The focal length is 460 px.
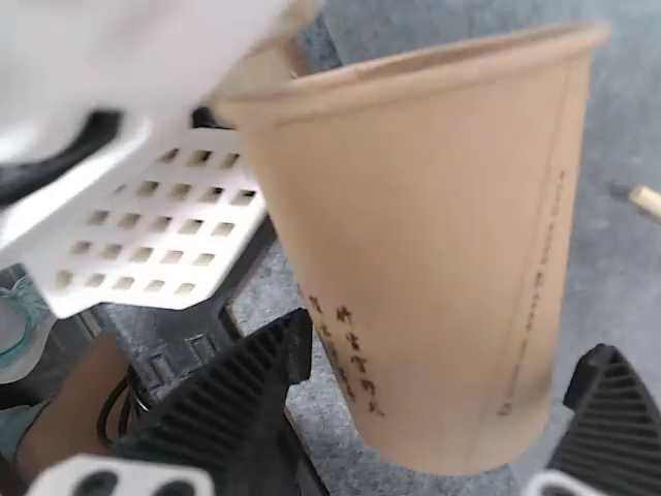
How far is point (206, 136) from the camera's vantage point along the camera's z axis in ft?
0.41

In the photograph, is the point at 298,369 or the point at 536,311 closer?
the point at 536,311

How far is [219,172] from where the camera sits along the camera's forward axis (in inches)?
4.96

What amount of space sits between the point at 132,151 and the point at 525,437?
102 mm

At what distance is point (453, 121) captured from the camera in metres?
0.07

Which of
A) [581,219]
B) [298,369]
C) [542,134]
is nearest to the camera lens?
[542,134]

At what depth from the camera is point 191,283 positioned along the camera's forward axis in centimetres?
13.6

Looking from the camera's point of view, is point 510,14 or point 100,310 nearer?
point 510,14

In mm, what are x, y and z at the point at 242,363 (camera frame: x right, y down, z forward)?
(-22, 26, 105)

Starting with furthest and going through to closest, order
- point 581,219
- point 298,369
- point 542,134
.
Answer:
point 581,219 > point 298,369 > point 542,134

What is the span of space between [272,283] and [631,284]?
111 mm

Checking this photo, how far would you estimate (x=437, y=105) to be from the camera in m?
0.07

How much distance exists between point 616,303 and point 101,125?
14.7 centimetres

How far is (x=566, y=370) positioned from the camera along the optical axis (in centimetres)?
15.3

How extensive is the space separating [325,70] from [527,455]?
14.4cm

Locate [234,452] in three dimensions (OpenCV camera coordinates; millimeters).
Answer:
(-19, 37, 84)

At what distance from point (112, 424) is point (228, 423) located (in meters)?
0.22

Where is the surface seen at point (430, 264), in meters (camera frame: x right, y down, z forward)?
(0.015, 0.003, 0.080)

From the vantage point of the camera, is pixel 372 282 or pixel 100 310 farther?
pixel 100 310

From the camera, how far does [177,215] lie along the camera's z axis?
130mm

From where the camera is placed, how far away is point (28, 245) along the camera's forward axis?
0.10 metres

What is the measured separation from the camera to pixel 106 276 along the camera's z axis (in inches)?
5.32
